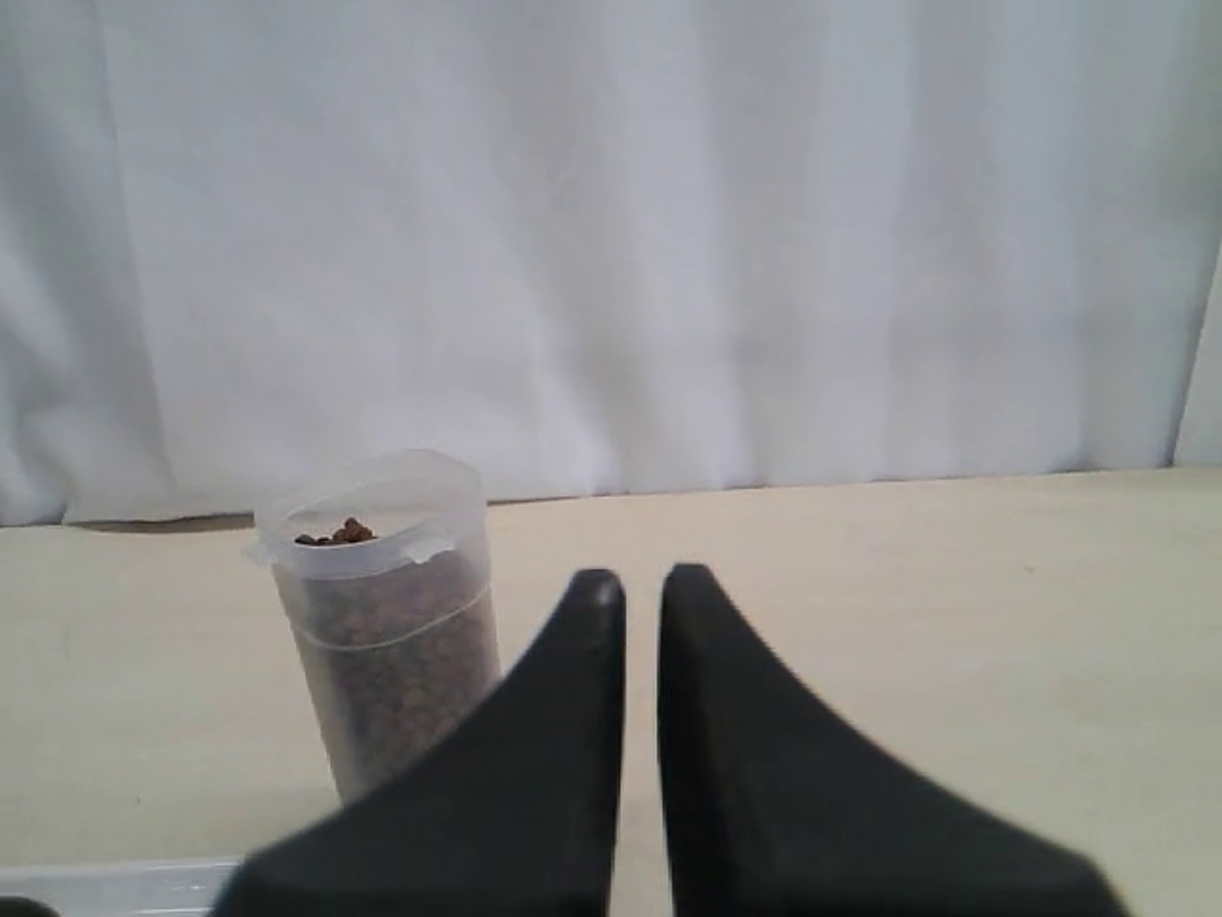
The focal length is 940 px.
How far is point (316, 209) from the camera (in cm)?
67.0
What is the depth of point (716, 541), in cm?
67.9
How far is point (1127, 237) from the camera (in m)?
0.677
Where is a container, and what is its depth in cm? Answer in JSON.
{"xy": [388, 612], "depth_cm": 35.0}
